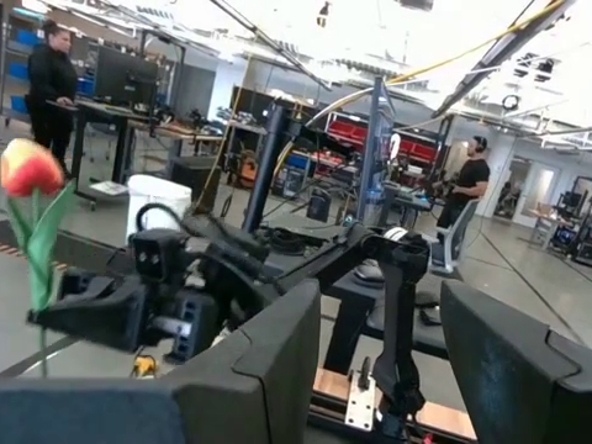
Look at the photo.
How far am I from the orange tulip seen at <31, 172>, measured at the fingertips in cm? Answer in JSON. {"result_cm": 31.0}
